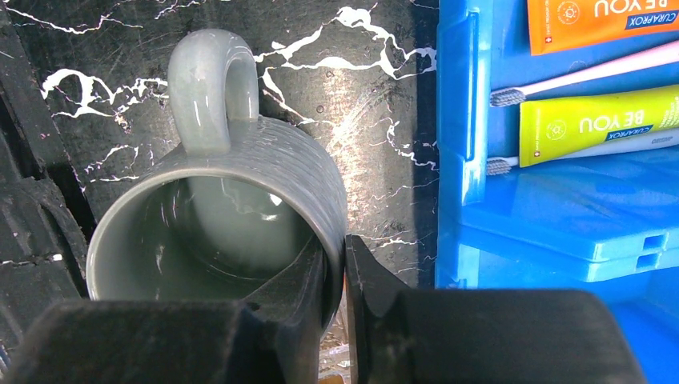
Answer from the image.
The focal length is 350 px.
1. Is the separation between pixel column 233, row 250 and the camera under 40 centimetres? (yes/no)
Yes.
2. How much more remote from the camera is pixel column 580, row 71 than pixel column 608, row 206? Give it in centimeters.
5
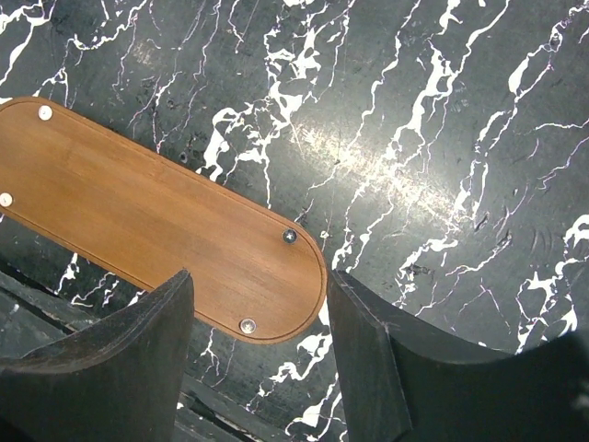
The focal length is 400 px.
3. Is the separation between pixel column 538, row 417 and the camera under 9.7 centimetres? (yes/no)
Yes.
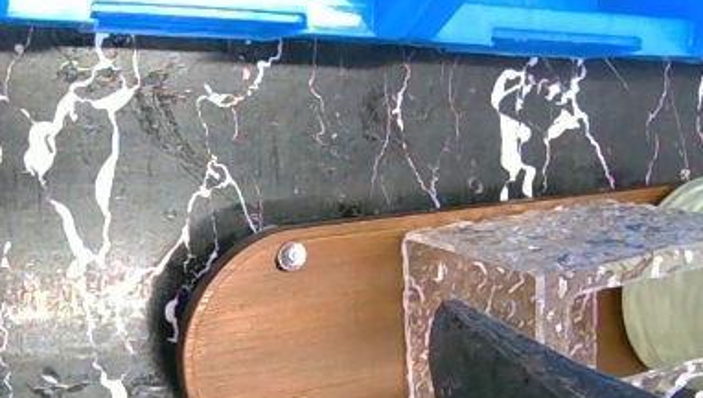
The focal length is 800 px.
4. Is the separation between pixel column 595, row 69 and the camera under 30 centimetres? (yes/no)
No.
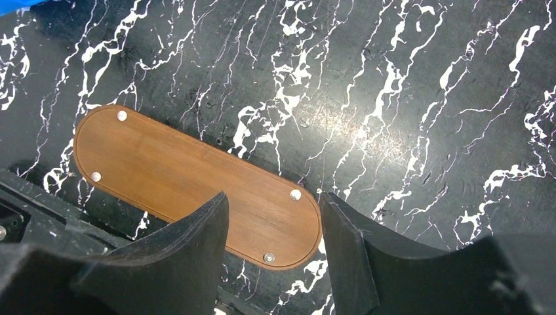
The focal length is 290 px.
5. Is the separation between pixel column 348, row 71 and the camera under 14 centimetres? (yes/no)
No.
